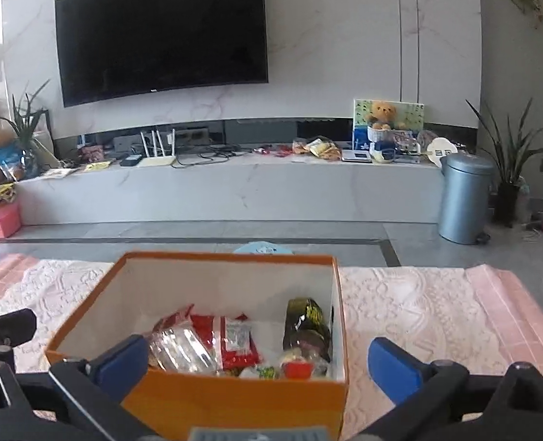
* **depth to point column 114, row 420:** 0.06 m.
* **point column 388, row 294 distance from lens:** 0.55 m.
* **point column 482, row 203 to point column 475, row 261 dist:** 0.28 m.
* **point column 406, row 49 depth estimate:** 1.67 m.
